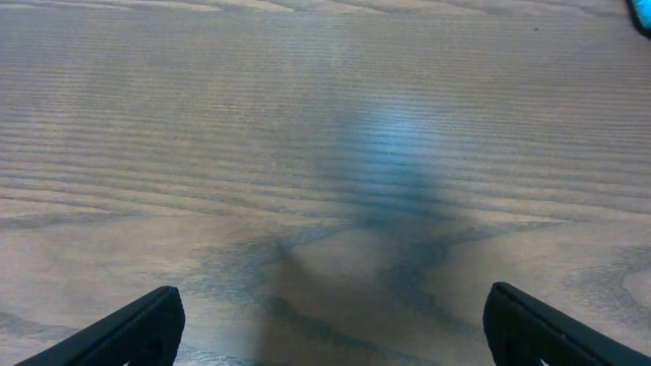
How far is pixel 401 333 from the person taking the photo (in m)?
0.169

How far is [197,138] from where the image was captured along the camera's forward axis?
0.728 feet

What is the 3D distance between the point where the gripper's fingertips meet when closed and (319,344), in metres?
0.087

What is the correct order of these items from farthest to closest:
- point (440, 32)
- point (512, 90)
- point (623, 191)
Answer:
point (440, 32)
point (512, 90)
point (623, 191)

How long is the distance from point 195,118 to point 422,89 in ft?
0.531

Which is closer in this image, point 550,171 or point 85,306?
point 85,306

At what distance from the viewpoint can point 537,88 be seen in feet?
0.778

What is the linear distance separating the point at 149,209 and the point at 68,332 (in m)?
0.074

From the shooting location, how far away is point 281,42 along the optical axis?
0.854 ft

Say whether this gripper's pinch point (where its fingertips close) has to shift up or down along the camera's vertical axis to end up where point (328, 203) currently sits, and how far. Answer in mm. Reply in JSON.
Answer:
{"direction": "up", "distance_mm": 22}

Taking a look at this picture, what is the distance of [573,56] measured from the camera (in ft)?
0.821

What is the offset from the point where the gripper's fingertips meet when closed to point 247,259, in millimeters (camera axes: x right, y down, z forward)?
(-44, 9, 91)

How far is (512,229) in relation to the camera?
19.2 cm

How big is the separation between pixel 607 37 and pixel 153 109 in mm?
351

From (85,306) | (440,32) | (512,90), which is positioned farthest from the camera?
(440,32)

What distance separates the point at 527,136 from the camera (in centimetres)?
21.9

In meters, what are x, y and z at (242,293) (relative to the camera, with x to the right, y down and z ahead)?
(-0.046, 0.059, 0.178)

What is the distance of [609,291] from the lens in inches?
6.93

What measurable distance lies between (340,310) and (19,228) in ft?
0.644

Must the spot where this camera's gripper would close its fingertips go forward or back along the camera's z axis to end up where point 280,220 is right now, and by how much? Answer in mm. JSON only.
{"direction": "forward", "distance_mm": 101}

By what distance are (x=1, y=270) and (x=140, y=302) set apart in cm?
17.5

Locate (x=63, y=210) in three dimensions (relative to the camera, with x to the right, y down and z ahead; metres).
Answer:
(-0.162, 0.017, 0.200)

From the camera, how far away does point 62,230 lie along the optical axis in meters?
0.195

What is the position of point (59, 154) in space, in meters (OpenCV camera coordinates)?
(-0.179, -0.020, 0.218)

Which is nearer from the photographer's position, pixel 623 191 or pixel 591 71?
pixel 623 191

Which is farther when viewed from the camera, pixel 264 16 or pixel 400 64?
pixel 264 16

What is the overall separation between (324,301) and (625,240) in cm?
17.5
